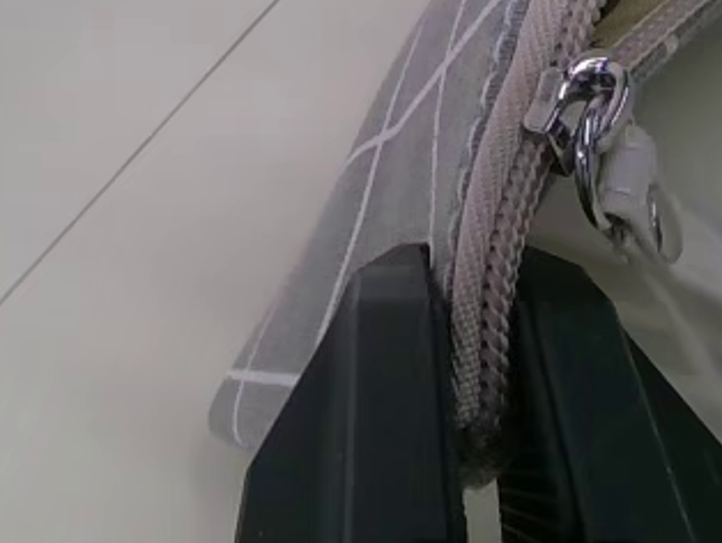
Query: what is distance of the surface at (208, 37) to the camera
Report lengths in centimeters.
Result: about 29.2 centimeters
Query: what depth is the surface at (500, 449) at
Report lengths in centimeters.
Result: about 7.6 centimeters
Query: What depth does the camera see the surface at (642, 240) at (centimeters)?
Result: about 8.6 centimeters
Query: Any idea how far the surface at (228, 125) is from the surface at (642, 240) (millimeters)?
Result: about 191 millimeters
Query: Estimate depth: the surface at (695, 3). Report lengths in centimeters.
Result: about 8.8 centimeters
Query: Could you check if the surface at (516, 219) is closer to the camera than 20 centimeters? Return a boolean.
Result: true
